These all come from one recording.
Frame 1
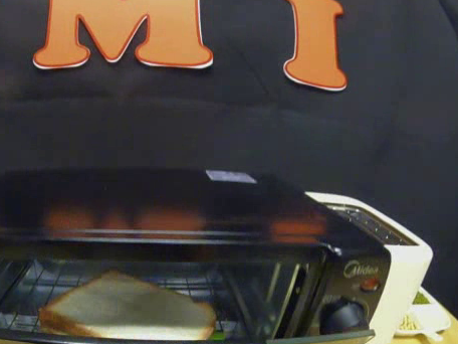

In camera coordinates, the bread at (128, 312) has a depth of 7.6 inches.
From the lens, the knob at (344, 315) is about 7.2 inches away.
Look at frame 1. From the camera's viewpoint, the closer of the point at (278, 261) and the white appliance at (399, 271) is the point at (278, 261).
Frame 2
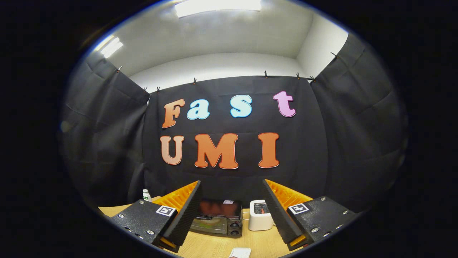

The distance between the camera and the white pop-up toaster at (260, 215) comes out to 14.7 inches.
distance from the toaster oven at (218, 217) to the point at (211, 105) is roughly 37.5 inches
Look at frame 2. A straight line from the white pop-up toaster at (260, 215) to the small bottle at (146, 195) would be 24.4 inches long.
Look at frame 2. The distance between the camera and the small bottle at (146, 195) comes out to 17.3 inches.
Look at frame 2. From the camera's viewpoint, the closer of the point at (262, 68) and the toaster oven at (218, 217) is the toaster oven at (218, 217).
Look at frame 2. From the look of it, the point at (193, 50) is 71.9 inches from the camera.
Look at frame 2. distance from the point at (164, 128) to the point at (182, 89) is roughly 20.8 inches
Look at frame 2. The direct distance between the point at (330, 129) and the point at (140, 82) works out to 147.3 inches.
